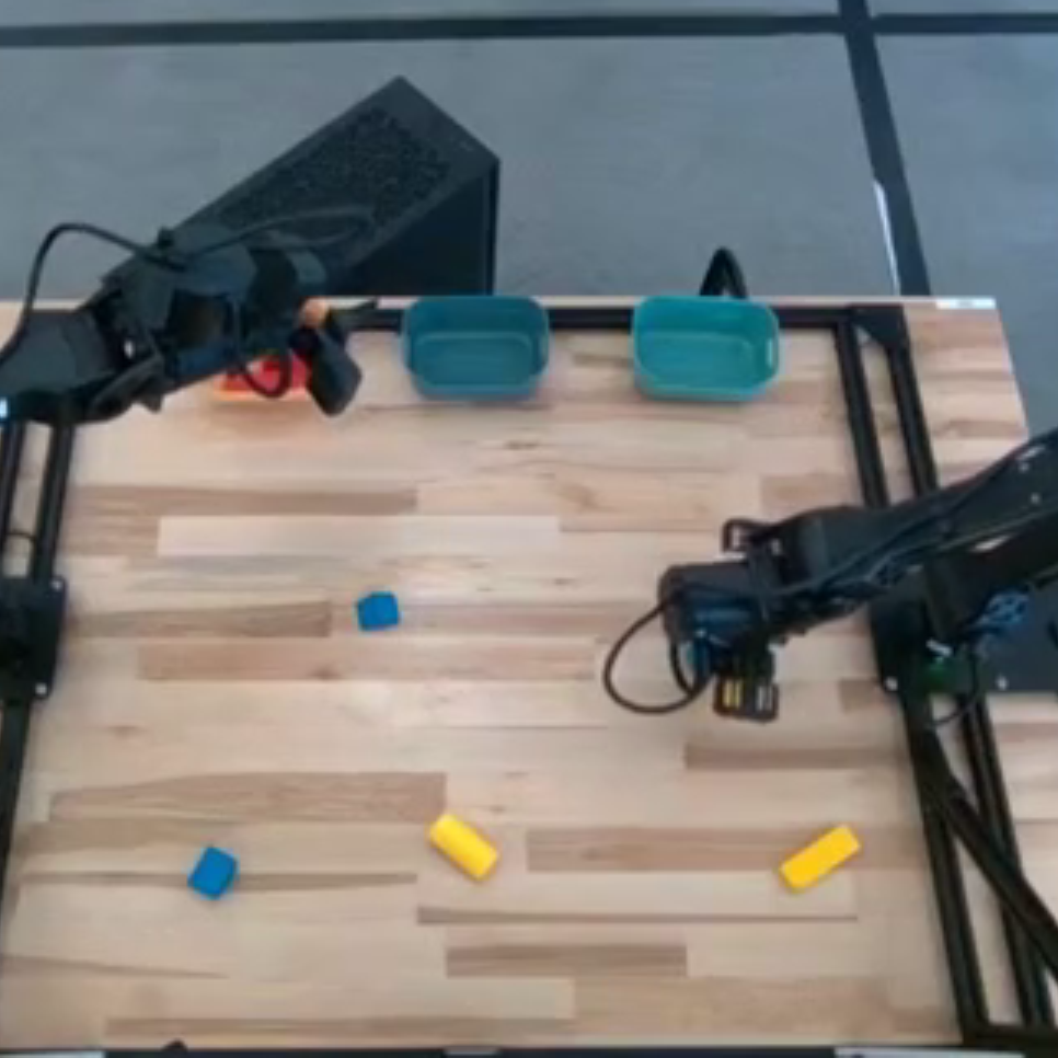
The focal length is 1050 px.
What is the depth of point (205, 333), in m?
0.752
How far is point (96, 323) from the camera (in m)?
0.751
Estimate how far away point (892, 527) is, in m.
0.752
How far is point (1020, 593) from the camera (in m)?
0.872
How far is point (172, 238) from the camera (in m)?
0.724
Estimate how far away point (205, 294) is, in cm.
71.7
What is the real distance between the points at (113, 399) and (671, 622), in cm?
46.7
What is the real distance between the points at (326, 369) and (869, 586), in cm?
43.8
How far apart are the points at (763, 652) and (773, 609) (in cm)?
14.7
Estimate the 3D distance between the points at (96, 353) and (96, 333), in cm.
1.8
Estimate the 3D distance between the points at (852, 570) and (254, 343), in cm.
47.8
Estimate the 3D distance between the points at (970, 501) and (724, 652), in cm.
29.7
